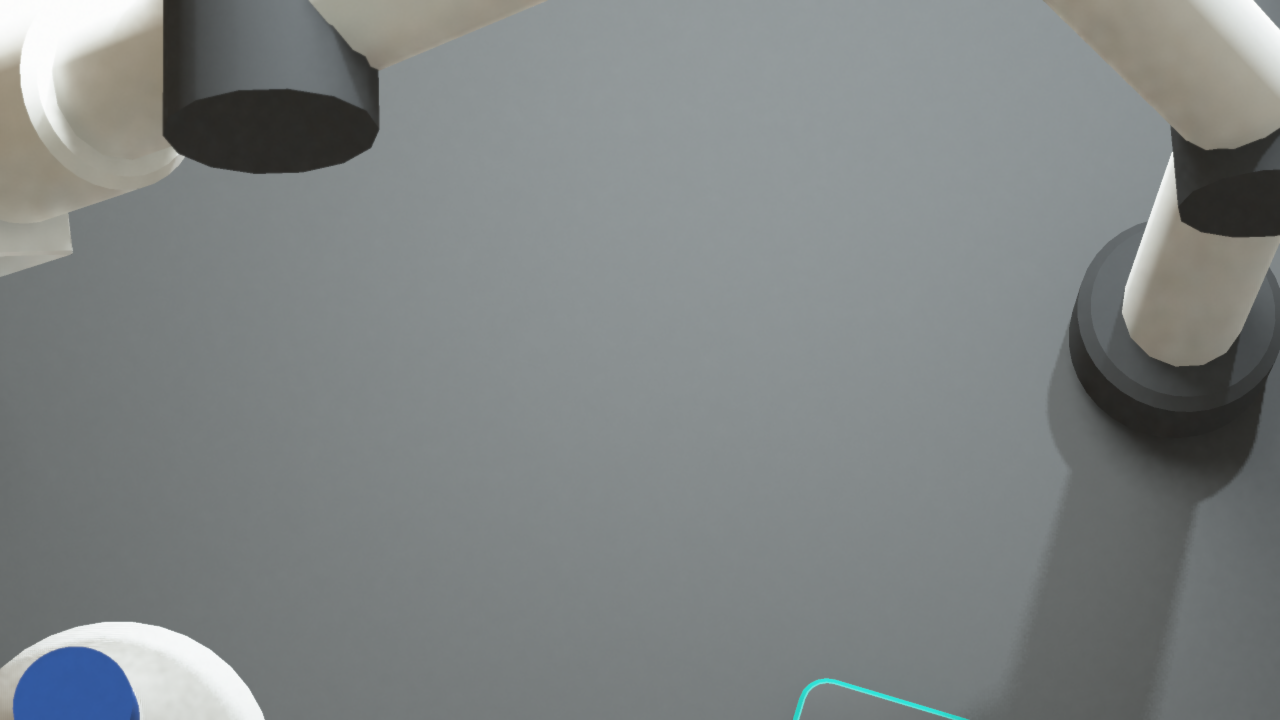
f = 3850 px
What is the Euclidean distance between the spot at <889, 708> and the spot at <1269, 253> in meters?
Roughly 0.20 m in a straight line.
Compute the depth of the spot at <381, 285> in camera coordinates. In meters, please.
Roughly 1.34 m from the viewpoint.
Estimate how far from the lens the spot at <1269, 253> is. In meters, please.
It's 1.21 m away.
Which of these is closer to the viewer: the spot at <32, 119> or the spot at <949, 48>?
That would be the spot at <32, 119>.
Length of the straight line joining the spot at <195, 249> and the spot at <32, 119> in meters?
0.34 m or so.
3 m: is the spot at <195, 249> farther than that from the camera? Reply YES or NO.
NO
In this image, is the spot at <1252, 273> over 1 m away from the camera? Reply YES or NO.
YES
